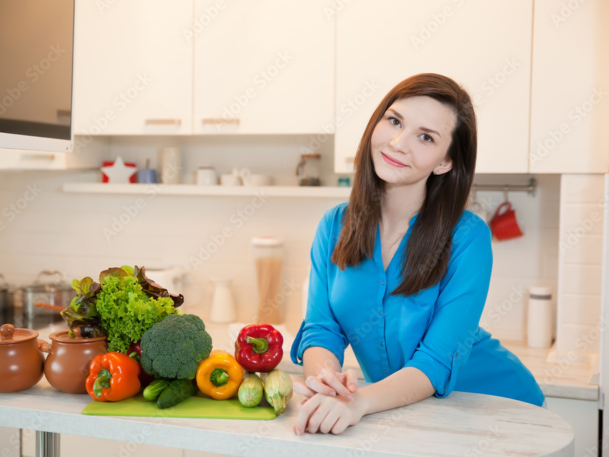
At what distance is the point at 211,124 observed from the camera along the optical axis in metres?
2.35

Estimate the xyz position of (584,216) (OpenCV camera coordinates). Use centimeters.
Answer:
(97, -4, 206)

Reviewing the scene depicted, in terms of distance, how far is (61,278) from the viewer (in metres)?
2.87

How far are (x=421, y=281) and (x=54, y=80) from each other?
903 millimetres

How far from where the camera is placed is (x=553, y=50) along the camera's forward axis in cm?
202

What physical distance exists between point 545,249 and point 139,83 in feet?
5.83

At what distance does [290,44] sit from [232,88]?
0.28m

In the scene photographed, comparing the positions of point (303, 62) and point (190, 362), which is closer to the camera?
point (190, 362)

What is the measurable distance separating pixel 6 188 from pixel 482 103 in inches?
90.6

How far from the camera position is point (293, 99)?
227 centimetres

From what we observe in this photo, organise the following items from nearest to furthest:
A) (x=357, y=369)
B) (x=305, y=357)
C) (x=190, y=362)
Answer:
1. (x=190, y=362)
2. (x=305, y=357)
3. (x=357, y=369)

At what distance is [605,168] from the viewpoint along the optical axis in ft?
6.58

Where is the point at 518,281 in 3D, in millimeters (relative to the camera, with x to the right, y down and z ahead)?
(869, 217, 2417)

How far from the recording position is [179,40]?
2359 millimetres

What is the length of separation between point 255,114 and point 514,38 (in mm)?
972

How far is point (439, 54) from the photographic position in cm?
211

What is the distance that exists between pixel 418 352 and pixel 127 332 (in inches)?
23.6

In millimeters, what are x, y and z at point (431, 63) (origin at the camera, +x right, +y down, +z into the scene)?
(452, -590, 2115)

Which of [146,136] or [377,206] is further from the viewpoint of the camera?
[146,136]

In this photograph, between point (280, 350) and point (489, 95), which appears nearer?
point (280, 350)

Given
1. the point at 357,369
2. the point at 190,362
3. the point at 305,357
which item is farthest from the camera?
the point at 357,369

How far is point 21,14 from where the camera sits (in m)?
1.14

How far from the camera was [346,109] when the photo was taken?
7.25 feet
